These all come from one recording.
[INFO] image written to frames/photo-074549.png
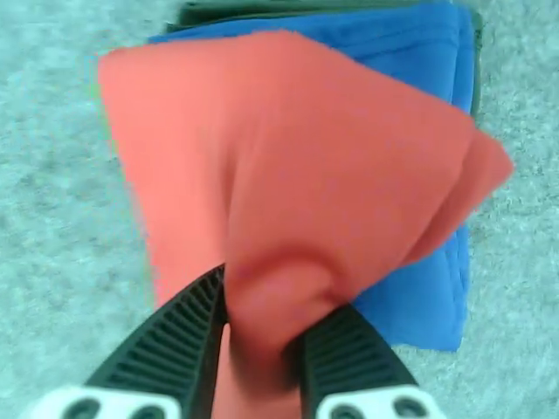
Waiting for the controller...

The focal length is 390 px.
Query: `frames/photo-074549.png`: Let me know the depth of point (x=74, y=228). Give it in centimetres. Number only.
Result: 23.0
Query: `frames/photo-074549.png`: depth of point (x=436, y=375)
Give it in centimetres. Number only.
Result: 25.2
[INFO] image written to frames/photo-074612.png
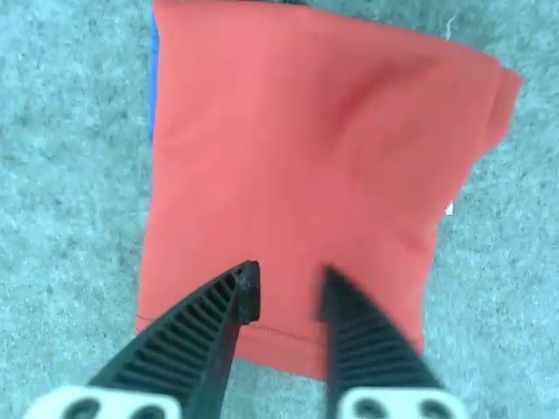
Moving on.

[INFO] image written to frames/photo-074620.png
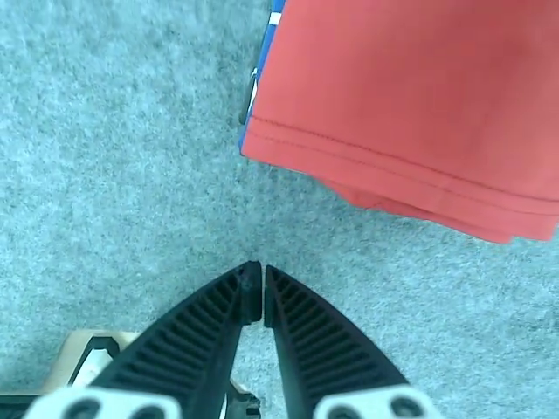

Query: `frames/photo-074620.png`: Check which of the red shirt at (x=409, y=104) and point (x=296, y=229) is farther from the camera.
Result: point (x=296, y=229)
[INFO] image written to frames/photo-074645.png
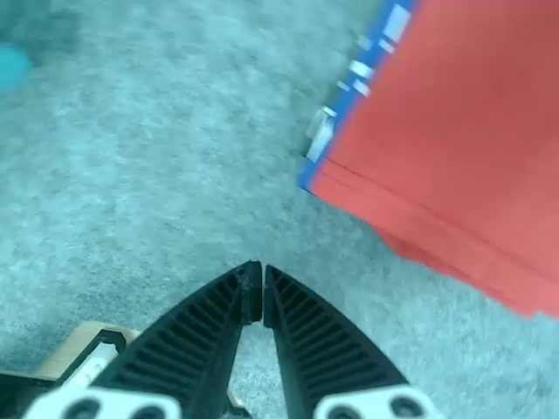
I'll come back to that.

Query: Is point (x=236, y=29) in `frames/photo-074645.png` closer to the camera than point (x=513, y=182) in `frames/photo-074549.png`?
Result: yes
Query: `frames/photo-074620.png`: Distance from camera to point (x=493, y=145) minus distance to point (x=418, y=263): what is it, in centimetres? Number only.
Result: -8.1
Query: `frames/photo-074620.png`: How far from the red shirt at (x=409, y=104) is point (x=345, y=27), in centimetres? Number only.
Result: 4.1
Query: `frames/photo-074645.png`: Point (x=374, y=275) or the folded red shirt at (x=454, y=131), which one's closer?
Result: folded red shirt at (x=454, y=131)
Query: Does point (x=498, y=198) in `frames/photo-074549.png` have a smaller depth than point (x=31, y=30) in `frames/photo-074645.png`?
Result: no
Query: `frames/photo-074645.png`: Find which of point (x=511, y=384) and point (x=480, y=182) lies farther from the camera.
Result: point (x=511, y=384)
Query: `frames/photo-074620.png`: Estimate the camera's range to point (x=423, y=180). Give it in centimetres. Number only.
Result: 17.5
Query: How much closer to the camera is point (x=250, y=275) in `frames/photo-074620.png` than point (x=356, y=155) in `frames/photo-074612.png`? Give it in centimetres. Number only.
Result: 4.3
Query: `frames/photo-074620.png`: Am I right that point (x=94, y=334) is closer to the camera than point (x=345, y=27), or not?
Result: no
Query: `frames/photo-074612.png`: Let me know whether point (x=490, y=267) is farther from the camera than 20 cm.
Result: yes
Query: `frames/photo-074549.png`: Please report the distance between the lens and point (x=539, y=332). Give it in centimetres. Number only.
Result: 24.9
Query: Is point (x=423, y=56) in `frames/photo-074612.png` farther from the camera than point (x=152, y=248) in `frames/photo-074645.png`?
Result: no
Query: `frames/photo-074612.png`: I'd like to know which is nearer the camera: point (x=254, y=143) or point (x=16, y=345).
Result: point (x=254, y=143)
